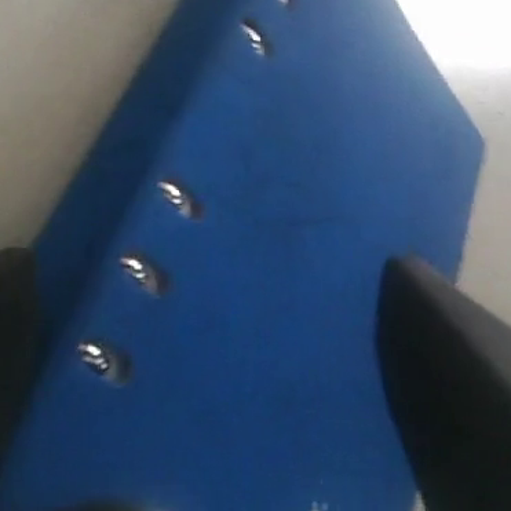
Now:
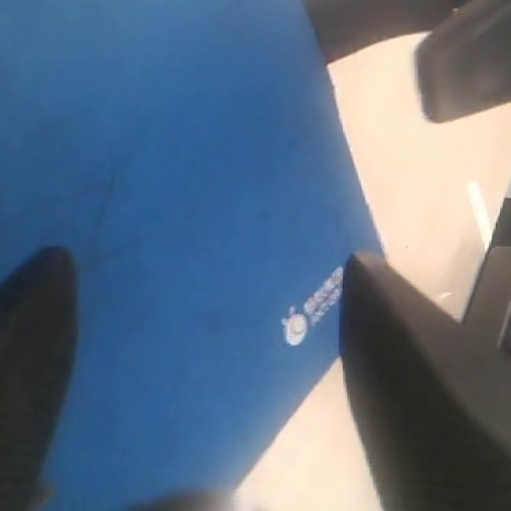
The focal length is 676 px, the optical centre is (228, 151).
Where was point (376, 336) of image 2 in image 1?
on the gripper
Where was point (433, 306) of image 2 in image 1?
on the gripper
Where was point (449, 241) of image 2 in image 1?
out of view
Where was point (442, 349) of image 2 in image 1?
on the gripper
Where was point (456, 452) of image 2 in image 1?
on the gripper
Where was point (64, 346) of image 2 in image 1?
on the gripper
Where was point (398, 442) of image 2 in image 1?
on the gripper
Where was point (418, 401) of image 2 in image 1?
on the gripper
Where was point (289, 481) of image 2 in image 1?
out of view
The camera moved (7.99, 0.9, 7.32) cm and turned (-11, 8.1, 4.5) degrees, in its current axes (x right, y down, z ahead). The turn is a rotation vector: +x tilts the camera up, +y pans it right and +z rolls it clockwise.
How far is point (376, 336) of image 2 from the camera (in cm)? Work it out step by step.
In image 1: it moves with the camera, so can't triangulate
Estimated depth ≈ 10.5 cm
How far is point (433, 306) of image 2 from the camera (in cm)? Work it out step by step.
In image 1: it moves with the camera, so can't triangulate
Estimated depth ≈ 10.1 cm
